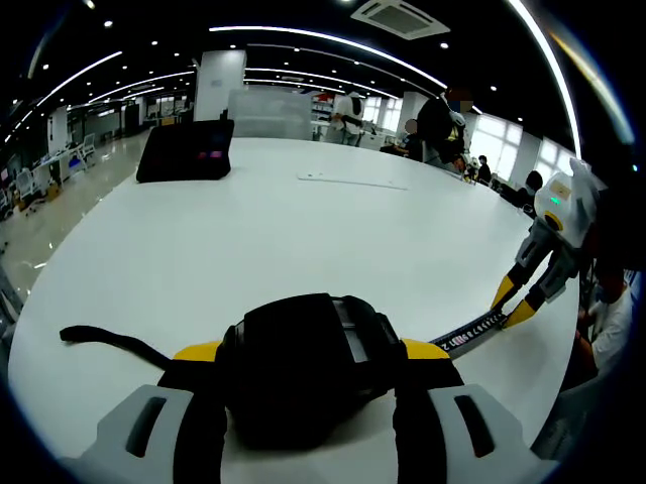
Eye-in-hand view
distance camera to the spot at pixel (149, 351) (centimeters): 10.5
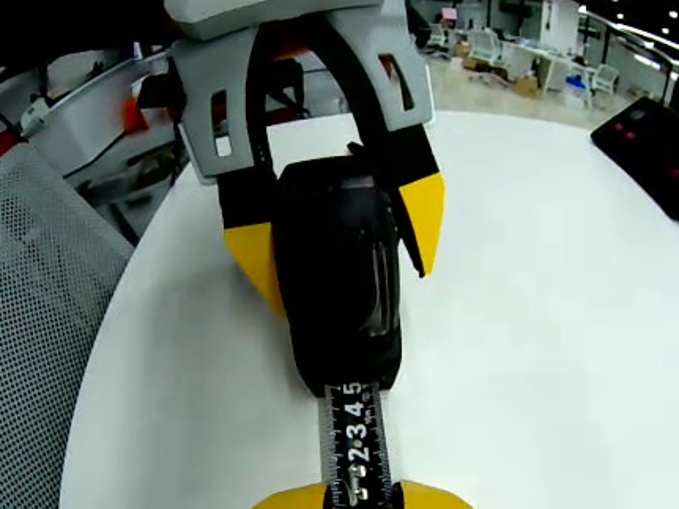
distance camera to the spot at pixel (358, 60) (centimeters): 11.5
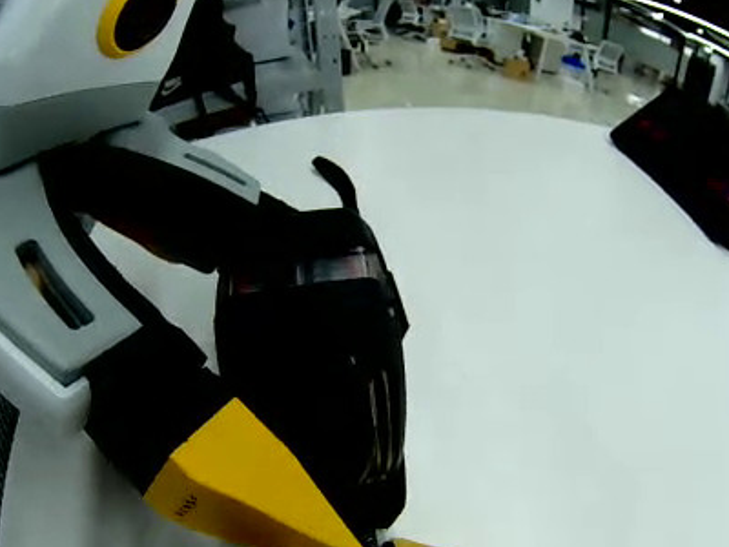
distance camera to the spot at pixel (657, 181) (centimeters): 31.6
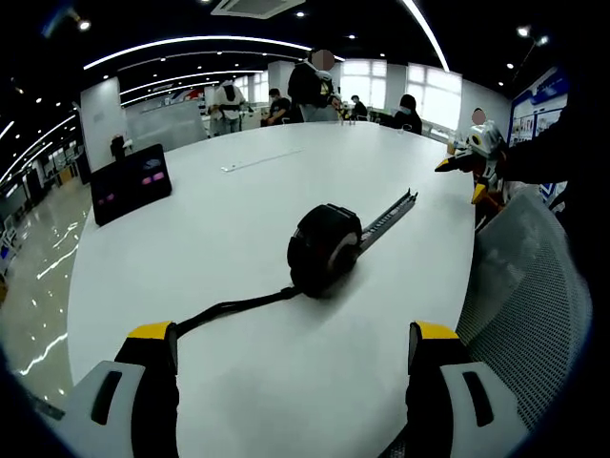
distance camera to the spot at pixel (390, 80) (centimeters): 407.0
